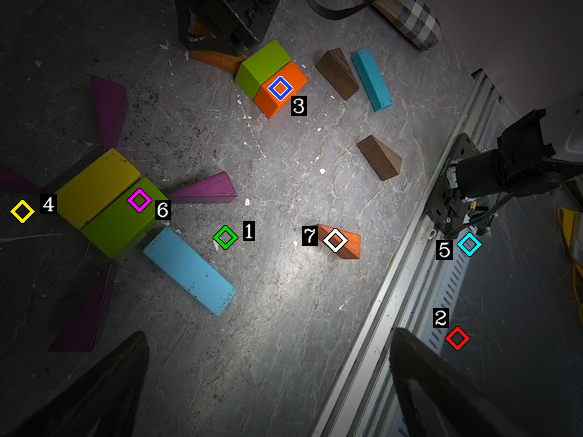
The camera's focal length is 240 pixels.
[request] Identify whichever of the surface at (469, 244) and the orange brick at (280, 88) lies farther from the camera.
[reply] the surface at (469, 244)
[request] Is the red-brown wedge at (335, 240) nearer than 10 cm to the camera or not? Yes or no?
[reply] no
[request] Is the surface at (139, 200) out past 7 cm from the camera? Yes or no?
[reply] yes
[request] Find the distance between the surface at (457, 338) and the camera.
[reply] 38.5 cm
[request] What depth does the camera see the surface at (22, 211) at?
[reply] 17.1 cm
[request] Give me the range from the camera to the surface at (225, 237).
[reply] 24.5 cm
